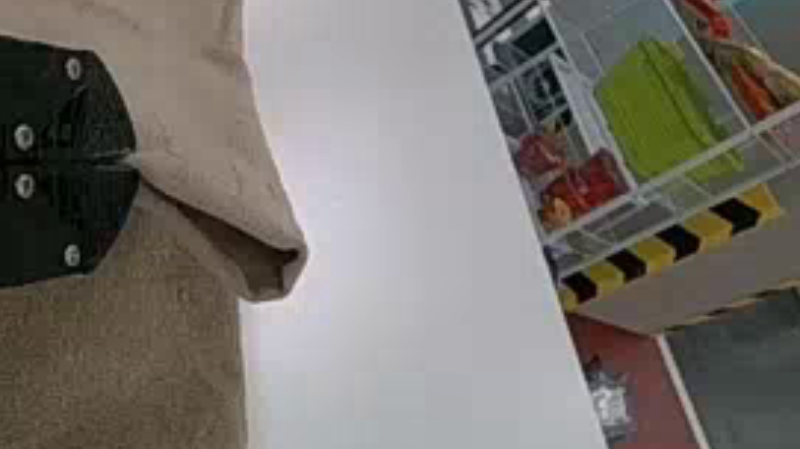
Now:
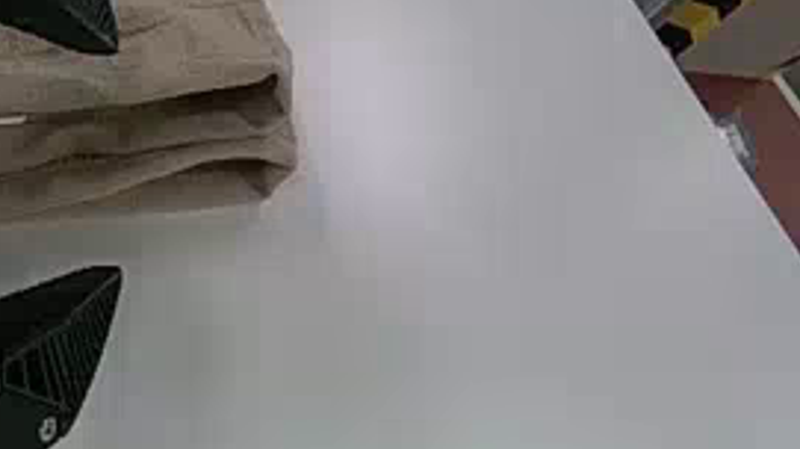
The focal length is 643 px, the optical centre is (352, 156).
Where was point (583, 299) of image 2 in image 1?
out of view
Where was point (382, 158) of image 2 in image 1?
out of view
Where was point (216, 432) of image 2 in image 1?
out of view
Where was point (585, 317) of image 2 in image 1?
out of view
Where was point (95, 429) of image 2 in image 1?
out of view
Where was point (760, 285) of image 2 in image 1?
out of view
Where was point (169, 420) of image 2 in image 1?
out of view
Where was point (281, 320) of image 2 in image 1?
out of view
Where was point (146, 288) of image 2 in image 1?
out of view
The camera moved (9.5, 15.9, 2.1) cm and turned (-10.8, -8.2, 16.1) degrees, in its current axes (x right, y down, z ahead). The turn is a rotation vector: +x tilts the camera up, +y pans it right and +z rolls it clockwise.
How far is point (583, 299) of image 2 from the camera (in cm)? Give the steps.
Match in image 1: out of view, so can't triangulate
Estimated depth ≈ 30.3 cm
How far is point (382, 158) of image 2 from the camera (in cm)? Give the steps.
Match in image 1: out of view, so can't triangulate
Estimated depth ≈ 29.7 cm
